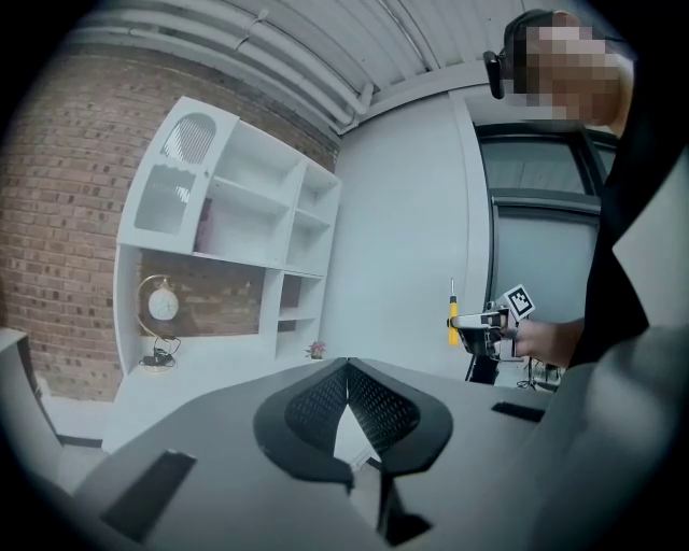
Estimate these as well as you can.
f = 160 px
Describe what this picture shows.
A wide-angle view past dark gripper jaws shows a room with a white shelving unit against a brick wall, and a person on the right holding a device with a yellow-handled tool in it.

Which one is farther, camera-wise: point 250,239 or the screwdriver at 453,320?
point 250,239

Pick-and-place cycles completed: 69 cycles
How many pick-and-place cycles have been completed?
69 cycles have been completed.

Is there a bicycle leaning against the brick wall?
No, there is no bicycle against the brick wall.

